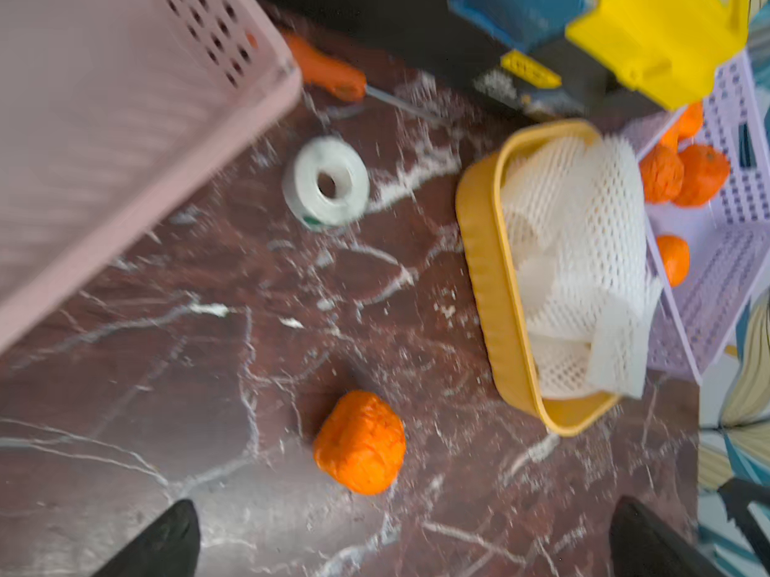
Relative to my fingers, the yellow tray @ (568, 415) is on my right.
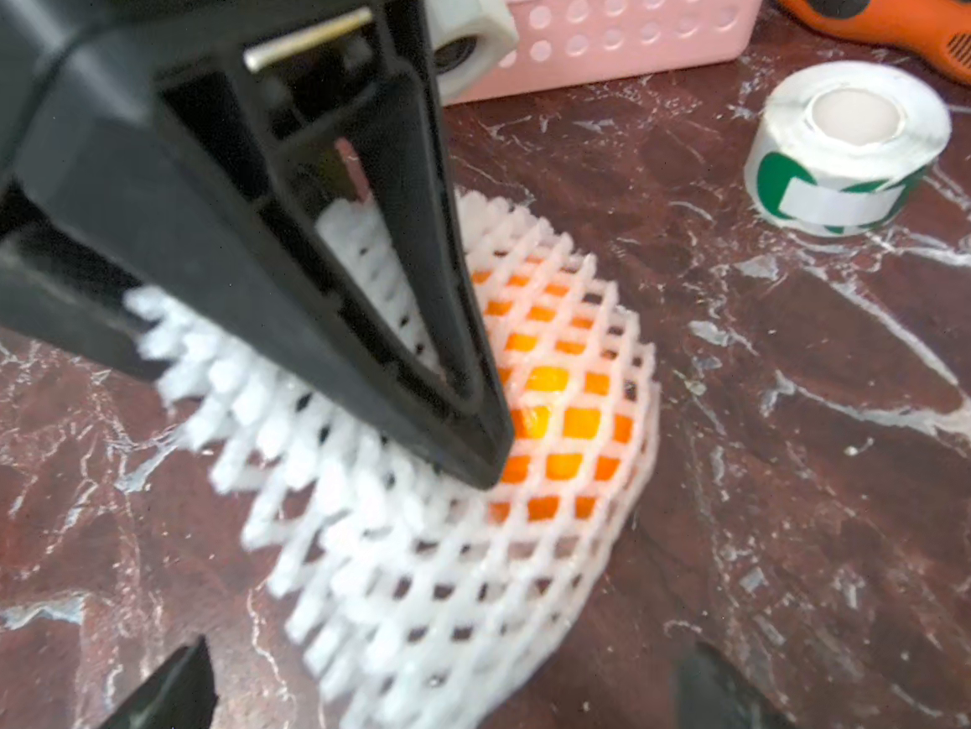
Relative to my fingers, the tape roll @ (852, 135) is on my right.
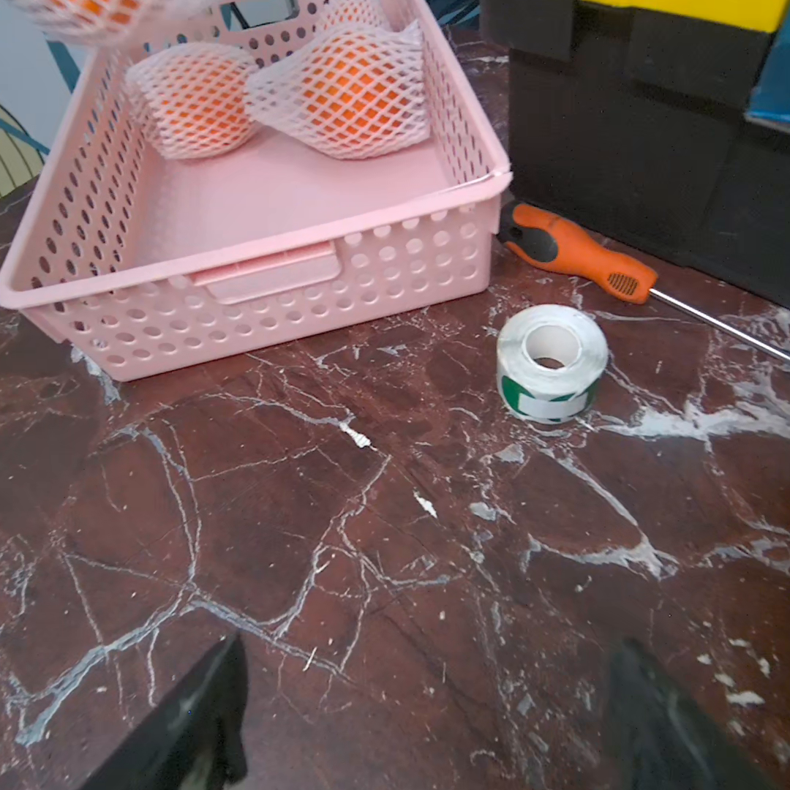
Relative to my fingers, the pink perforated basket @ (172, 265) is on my left.
